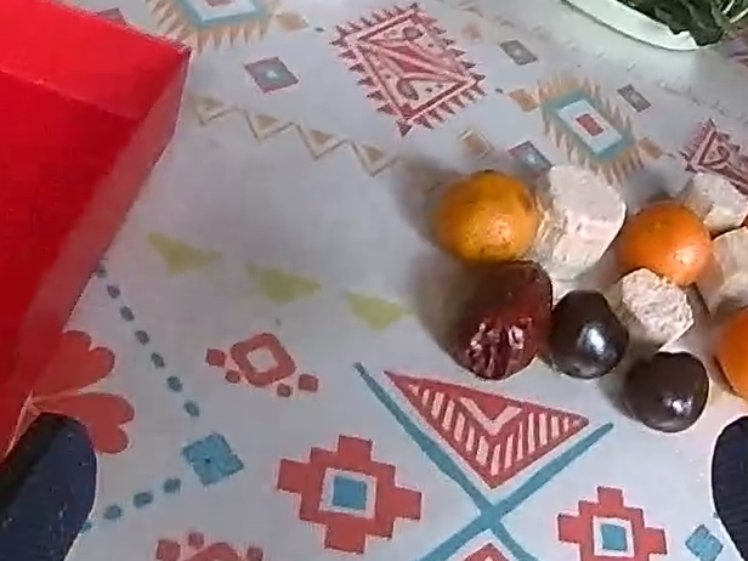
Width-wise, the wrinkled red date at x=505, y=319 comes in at 27 millimetres.
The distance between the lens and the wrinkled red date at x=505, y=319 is 213 millimetres.
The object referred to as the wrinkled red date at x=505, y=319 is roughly 39 millimetres long.
